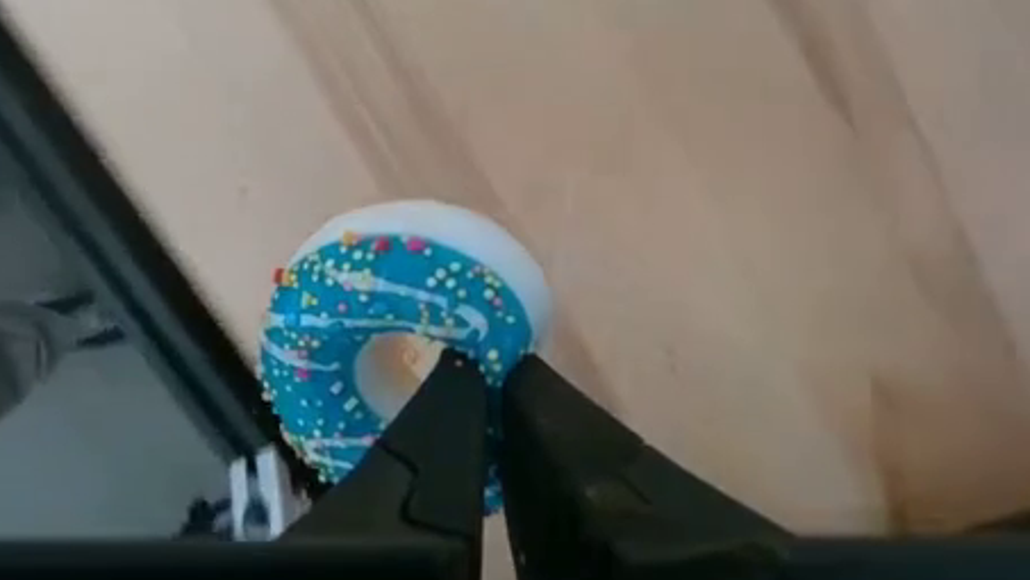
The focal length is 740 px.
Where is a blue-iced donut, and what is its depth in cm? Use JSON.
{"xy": [412, 269], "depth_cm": 9.6}
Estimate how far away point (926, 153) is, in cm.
16.9
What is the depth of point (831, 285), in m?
0.184
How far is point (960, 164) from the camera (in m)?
0.168
